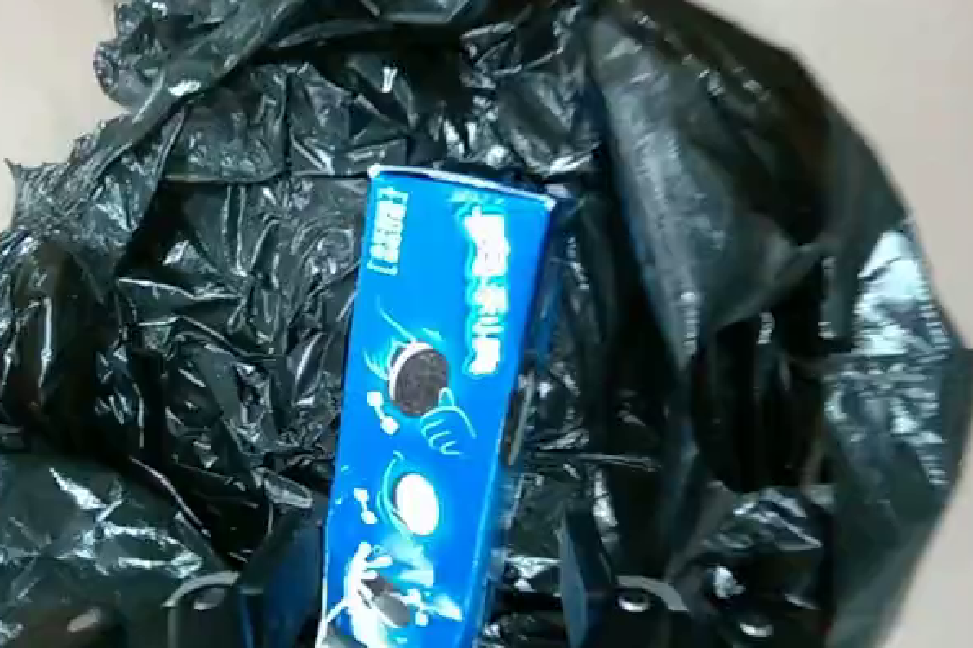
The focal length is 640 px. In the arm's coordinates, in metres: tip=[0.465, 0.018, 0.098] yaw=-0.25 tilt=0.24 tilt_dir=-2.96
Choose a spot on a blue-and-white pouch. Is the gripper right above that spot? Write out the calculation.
Blue-and-white pouch: at (436, 418)
Going straight down, the gripper lands at: (478, 467)
Gap right in the picture ≈ -0.013 m
Gap up in the picture ≈ 0.015 m
Picture right, in the arm's axes = (cos(yaw), sin(yaw)) = (cos(-0.25), sin(-0.25)) = (0.969, -0.247)
Picture up, in the arm's axes = (-sin(yaw), cos(yaw)) = (0.247, 0.969)
Move = gap right * picture right + gap up * picture up = -0.013 * (0.969, -0.247) + 0.015 * (0.247, 0.969) = (-0.009, 0.018) m
Goal = tip + move = (0.465, 0.018) + (-0.009, 0.018) = (0.456, 0.036) m
Length of the move = sqrt((-0.009)^2 + 0.018^2) = 0.02012 m
Lined up (within 0.02 m)? 0.02012 >= 0.02, so no
